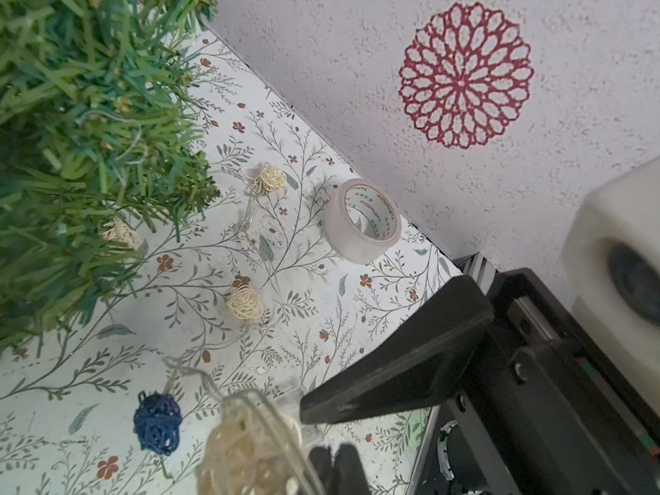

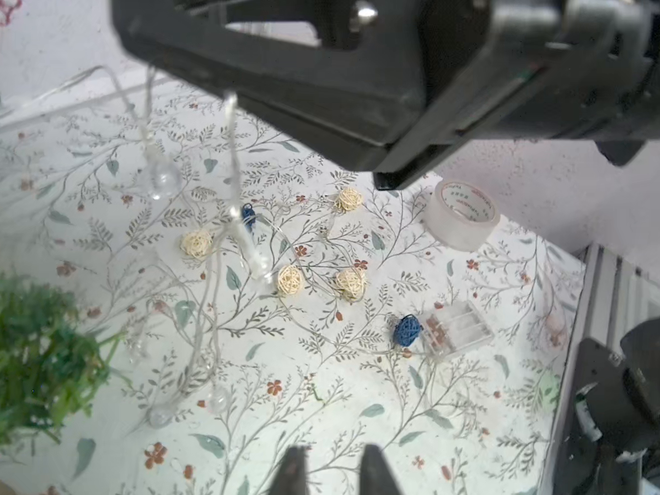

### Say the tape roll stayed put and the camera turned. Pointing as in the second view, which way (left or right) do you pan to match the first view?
right

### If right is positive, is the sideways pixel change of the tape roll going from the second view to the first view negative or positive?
negative

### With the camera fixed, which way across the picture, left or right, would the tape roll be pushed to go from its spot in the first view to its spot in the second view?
right

